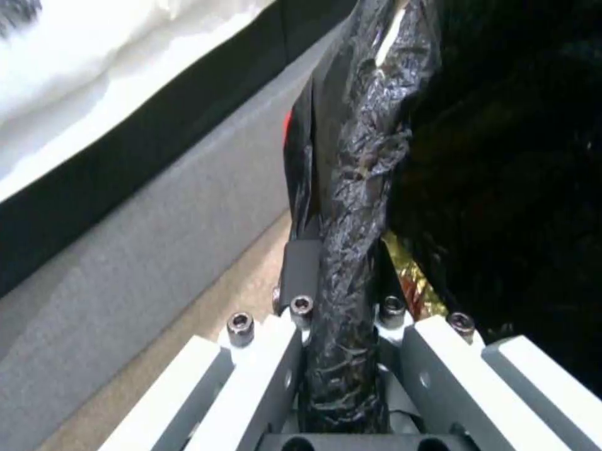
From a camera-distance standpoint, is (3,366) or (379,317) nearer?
(379,317)

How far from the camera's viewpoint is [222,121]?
44.3 centimetres

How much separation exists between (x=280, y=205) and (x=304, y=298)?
1.564 feet

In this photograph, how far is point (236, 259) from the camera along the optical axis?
532 millimetres

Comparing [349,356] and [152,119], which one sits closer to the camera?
[349,356]

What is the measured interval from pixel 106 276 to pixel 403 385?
0.384m

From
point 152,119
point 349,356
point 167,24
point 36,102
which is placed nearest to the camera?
point 349,356

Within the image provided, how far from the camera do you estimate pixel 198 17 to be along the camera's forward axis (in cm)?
32.0

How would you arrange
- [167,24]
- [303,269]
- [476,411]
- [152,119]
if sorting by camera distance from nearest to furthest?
[476,411]
[303,269]
[167,24]
[152,119]

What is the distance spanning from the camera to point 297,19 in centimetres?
51.6

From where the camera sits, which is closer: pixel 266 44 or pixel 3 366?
pixel 3 366

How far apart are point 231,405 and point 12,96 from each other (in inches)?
9.75

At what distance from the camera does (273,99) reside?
49.7 centimetres

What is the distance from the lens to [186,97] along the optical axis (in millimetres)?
376

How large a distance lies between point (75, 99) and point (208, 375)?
244 millimetres

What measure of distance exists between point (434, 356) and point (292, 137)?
0.325 feet

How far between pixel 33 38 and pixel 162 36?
0.107 m

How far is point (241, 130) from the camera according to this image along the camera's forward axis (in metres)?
0.461

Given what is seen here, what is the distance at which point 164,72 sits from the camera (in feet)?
1.009

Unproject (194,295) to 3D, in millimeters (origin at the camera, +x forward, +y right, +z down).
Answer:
(483, -168, 83)

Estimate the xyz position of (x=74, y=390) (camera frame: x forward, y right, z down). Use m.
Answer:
(0.387, -0.290, 0.158)

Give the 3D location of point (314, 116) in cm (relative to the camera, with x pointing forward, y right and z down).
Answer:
(12.7, 0.6, -3.4)

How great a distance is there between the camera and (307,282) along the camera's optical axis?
111 mm
